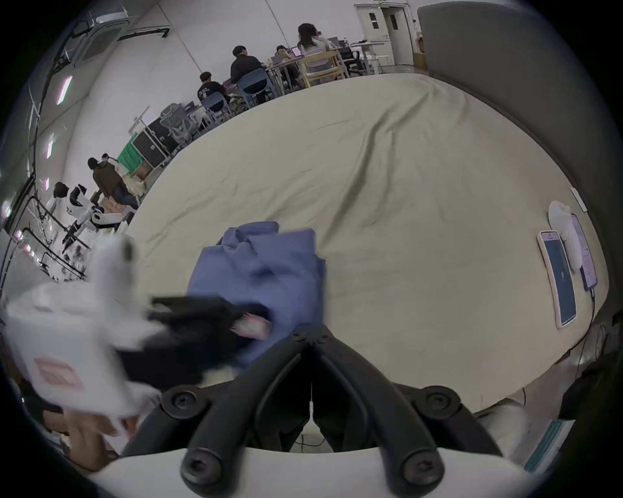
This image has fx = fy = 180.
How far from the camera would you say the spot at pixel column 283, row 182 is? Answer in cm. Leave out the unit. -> 36.4
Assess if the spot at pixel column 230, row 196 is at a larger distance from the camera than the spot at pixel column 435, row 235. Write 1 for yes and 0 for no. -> 1
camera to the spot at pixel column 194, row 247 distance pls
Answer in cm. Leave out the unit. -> 36.0
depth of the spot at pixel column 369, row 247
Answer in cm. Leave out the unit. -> 23.2
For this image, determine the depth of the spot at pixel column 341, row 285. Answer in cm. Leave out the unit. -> 22.0
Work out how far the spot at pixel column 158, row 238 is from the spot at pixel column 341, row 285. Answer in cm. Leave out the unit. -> 59.0
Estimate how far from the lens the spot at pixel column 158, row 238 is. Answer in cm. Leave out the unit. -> 46.5
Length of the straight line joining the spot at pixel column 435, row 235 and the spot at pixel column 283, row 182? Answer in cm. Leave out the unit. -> 29.6
